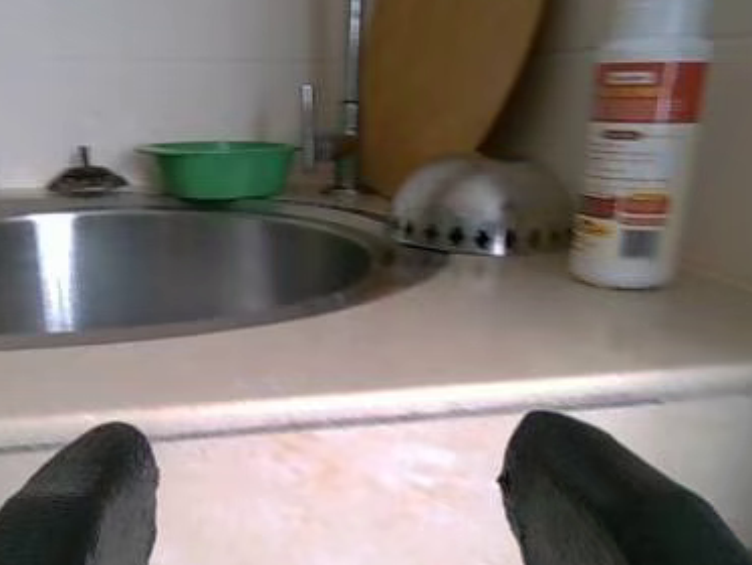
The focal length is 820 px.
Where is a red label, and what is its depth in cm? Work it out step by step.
Pixel: (632, 89)
Edges: (650, 63), (650, 122)
Size in the image = 122 - 63 = 59 px
Actual size ≈ 2.6 cm
Distance = focal length × actual size / size in the image = 820 × 2.6 / 59 = 36.1 cm
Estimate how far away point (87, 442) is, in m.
0.095
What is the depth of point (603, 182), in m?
0.396
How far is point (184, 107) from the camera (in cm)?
79.0
